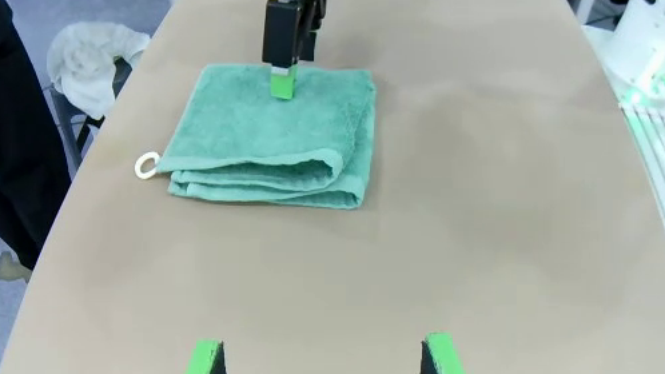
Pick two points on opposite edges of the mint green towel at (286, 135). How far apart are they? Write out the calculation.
True size ≈ 19.3 cm
Edges: (176, 129), (373, 140)
Apparent size = √((373 - 176)² + (140 - 129)²) = 197 px
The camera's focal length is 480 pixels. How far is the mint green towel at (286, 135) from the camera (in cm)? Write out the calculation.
Depth = focal length × true size / apparent size = 480 × 19.3 / 197 = 47.0 cm
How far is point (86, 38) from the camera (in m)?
1.249
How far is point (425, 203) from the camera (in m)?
0.421
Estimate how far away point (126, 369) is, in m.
0.337
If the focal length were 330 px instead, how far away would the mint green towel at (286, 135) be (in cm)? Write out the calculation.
Depth = focal length × true size / apparent size = 330 × 19.3 / 197 = 32.3 cm
